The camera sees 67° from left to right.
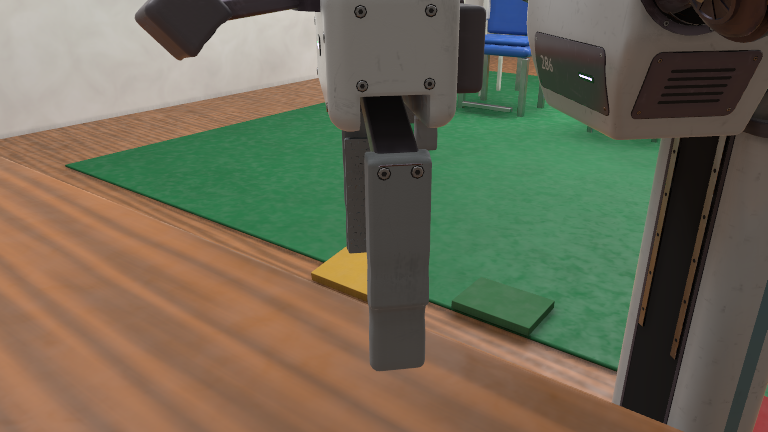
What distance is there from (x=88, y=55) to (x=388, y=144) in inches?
192.28

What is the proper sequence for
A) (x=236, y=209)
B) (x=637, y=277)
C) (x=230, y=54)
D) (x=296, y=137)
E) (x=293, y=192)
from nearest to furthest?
(x=637, y=277) → (x=236, y=209) → (x=293, y=192) → (x=296, y=137) → (x=230, y=54)

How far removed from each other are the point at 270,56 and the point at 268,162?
268.9cm

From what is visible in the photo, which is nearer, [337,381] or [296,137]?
[337,381]

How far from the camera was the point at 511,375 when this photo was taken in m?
0.511

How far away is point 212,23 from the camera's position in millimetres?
214

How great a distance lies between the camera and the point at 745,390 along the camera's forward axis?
74.9 centimetres

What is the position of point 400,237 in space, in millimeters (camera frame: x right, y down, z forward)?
(6, 8, 216)

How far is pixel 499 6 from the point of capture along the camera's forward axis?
4885 mm

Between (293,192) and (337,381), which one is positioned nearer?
(337,381)

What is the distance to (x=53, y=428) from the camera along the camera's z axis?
1.478 ft

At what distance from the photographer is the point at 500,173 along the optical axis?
10.845 feet

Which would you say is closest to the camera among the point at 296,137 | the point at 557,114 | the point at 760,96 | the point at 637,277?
the point at 760,96

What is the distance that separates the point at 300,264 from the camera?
2307 millimetres

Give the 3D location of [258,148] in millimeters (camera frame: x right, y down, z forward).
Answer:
(-815, -438, 3771)

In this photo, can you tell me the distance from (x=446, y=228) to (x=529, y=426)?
84.50 inches

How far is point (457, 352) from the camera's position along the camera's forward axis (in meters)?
0.542

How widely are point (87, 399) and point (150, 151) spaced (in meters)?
3.500

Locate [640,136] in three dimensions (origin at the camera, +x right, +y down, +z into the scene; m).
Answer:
(0.266, -0.082, 0.602)

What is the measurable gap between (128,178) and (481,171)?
77.92 inches

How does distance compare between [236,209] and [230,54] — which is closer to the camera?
[236,209]

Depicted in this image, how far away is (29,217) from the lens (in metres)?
0.840

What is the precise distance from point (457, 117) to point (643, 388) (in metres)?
3.866
